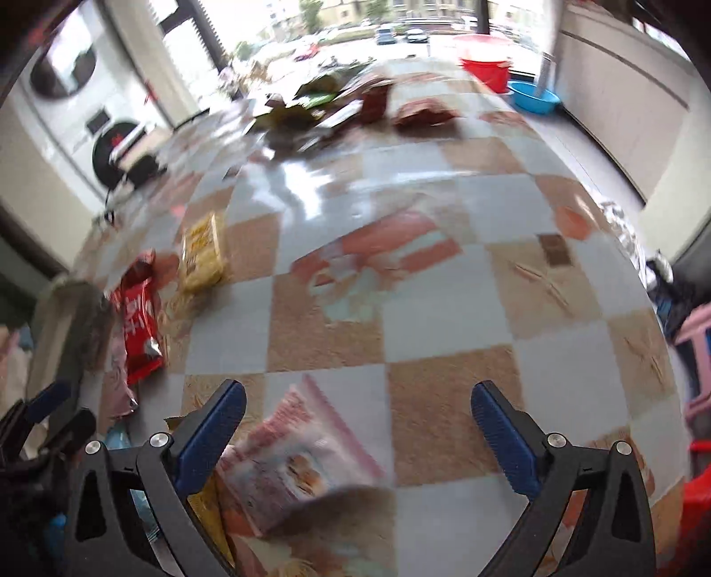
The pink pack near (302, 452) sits 11 centimetres from the camera.
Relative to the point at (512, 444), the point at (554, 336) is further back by 5 centimetres.
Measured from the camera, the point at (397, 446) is 11 centimetres away.
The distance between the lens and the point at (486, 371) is 12 centimetres.
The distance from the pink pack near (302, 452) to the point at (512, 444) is 8 centimetres.
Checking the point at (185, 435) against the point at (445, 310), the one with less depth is the point at (185, 435).
